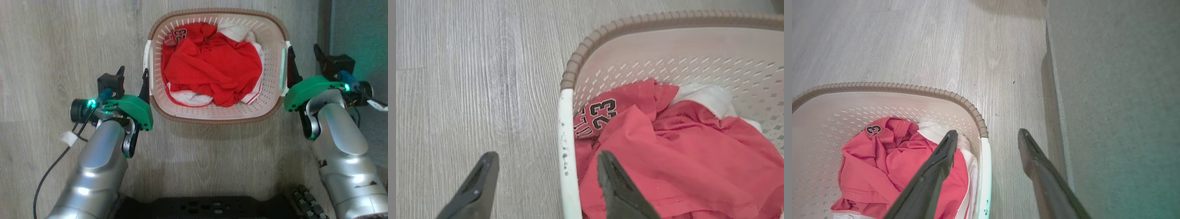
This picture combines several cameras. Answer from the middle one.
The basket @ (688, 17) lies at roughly 21.6 centimetres from the camera.
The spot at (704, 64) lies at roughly 28.2 centimetres from the camera.
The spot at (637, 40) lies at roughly 22.0 centimetres from the camera.
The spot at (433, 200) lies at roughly 26.1 centimetres from the camera.
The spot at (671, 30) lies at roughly 22.5 centimetres from the camera.
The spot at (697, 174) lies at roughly 24.4 centimetres from the camera.
